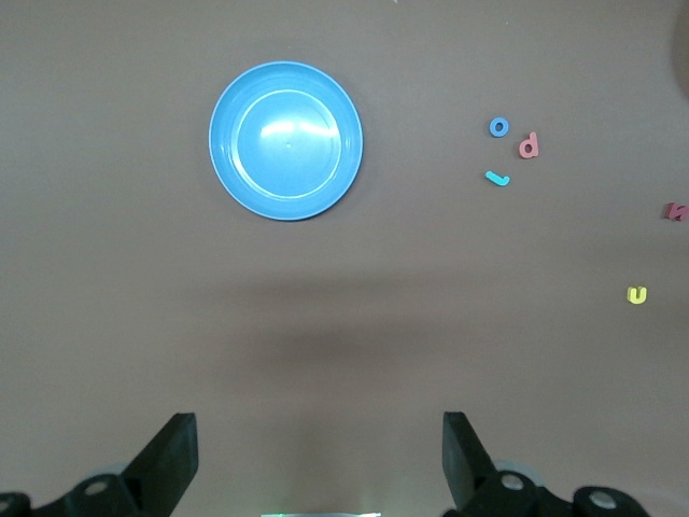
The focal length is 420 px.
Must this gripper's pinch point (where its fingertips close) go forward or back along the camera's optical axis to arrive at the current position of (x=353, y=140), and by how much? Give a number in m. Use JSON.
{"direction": "forward", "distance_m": 0.379}

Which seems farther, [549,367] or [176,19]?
[549,367]

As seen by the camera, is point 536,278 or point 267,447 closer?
point 536,278

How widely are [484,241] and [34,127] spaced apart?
2.062ft

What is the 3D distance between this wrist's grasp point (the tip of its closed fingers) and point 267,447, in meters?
0.539

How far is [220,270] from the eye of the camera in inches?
23.20

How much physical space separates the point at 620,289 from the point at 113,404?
77.1 cm

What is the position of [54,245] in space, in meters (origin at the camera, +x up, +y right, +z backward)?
(0.025, -0.411, -0.579)

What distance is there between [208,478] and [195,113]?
547 millimetres

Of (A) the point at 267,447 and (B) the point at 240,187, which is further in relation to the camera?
(A) the point at 267,447

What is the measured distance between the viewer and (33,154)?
0.557 m

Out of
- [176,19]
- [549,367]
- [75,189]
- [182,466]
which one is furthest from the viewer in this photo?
[549,367]

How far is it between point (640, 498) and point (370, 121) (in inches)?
28.51

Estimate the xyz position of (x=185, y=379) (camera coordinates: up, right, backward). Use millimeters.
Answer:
(-174, -242, -619)

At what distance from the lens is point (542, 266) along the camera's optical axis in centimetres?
59.4

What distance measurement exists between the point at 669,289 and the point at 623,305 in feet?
0.224

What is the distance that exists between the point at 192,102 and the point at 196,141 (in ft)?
0.163

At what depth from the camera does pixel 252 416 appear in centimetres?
63.1

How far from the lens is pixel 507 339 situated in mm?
614

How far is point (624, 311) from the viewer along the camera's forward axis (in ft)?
1.995

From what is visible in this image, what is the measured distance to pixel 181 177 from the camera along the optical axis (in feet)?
1.853

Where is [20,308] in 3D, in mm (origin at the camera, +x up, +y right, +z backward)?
(-65, -471, -596)

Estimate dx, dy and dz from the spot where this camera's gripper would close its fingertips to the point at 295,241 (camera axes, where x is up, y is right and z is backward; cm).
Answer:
(9.2, -6.3, -41.8)

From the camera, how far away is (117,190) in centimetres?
56.7

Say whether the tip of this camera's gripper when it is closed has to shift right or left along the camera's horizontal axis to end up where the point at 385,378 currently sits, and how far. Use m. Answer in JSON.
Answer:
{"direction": "right", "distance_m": 0.067}

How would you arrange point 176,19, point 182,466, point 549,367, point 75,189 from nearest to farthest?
point 182,466 < point 176,19 < point 75,189 < point 549,367

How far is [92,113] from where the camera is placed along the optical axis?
1.797 ft
